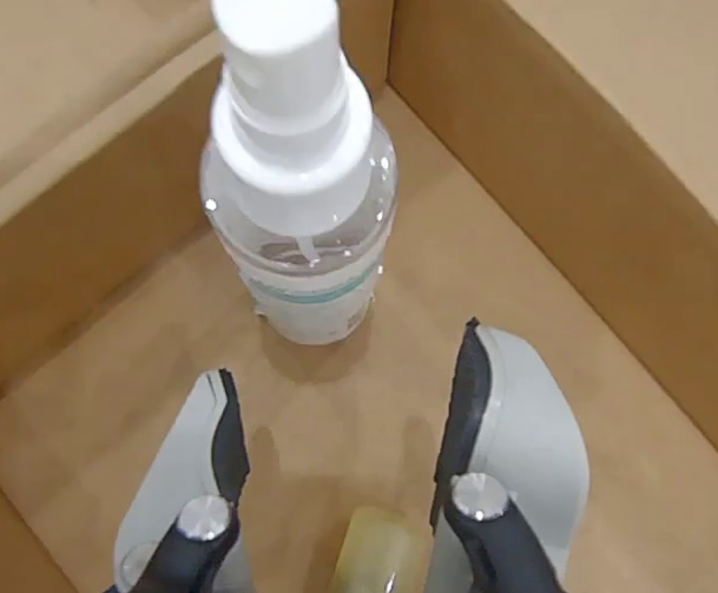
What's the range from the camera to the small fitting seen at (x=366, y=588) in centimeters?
16.4 cm
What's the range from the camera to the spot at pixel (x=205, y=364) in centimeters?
19.9 cm
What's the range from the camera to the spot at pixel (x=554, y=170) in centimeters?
18.0 cm
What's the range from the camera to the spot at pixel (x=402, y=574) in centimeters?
16.8 cm
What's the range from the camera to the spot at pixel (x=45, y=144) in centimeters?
14.9 cm
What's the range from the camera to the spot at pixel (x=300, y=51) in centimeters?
7.2 cm
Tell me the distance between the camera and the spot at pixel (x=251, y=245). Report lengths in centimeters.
11.1 cm
